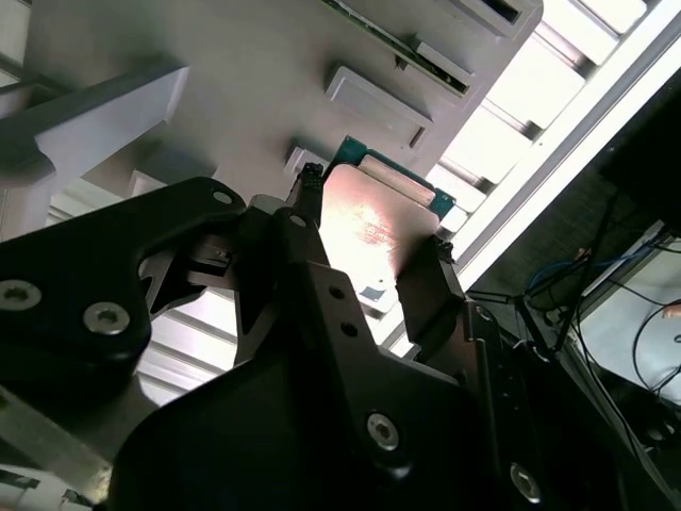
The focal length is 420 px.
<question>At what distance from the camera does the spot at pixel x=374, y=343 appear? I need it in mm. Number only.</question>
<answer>79</answer>
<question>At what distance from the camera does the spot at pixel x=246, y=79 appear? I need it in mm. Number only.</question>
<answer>220</answer>
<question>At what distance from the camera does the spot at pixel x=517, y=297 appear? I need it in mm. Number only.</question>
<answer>1215</answer>
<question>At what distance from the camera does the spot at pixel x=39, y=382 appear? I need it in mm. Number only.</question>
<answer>57</answer>
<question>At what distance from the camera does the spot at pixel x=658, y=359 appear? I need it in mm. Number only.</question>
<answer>1315</answer>
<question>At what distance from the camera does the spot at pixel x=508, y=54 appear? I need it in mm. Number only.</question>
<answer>211</answer>
